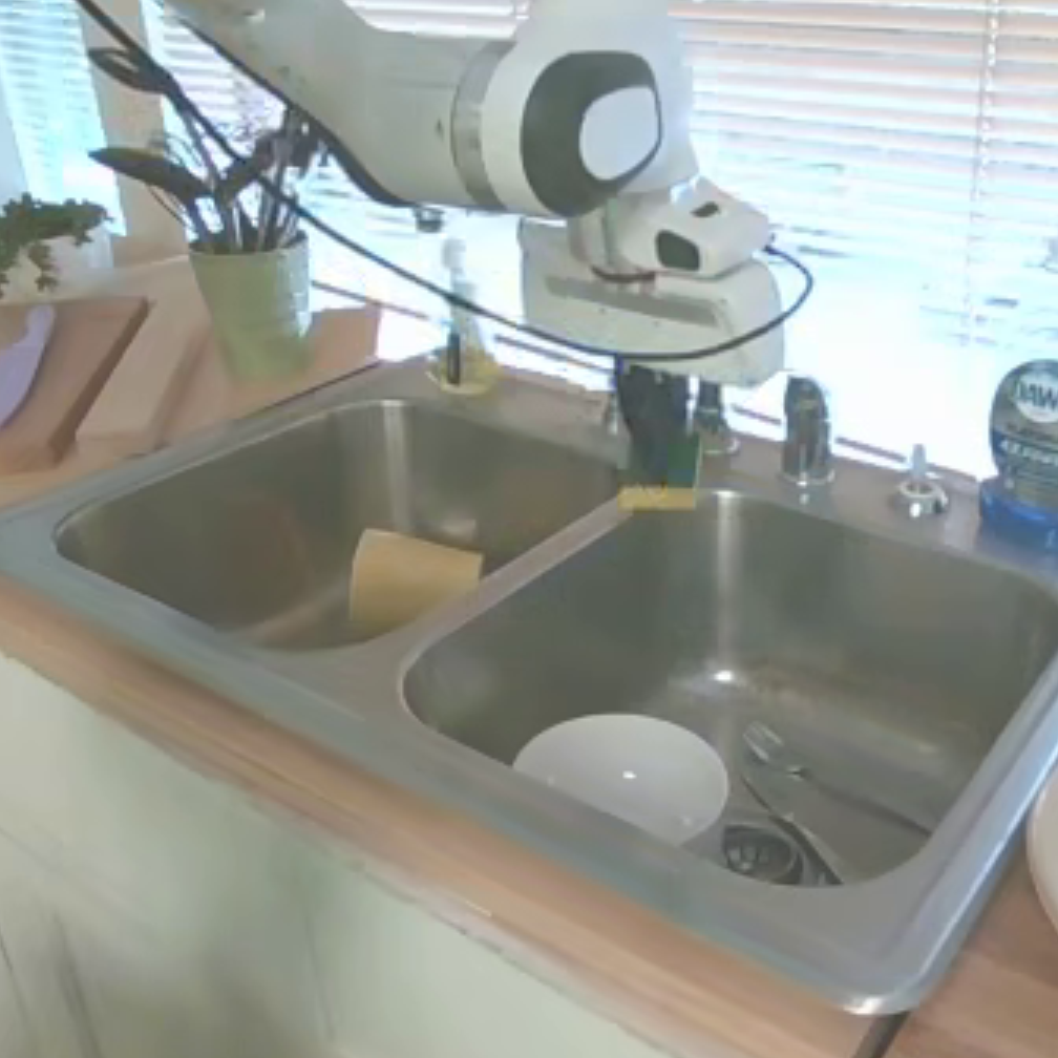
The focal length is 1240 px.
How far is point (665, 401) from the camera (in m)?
0.83
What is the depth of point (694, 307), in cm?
76.5
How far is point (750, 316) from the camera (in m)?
0.74
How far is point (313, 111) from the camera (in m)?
0.66
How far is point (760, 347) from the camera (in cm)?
75.4
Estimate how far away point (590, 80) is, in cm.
64.2
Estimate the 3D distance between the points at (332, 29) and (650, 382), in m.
0.30
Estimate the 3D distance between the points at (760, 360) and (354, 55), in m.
0.29
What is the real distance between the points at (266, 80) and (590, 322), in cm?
26.8
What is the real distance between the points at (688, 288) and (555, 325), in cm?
13.8
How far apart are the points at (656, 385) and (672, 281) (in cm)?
9.5
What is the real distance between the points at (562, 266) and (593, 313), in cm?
3.7
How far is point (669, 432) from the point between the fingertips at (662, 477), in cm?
4.6
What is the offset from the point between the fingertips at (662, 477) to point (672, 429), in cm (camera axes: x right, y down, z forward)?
0.7, -3.2, -3.3
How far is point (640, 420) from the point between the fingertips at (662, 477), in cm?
5.1
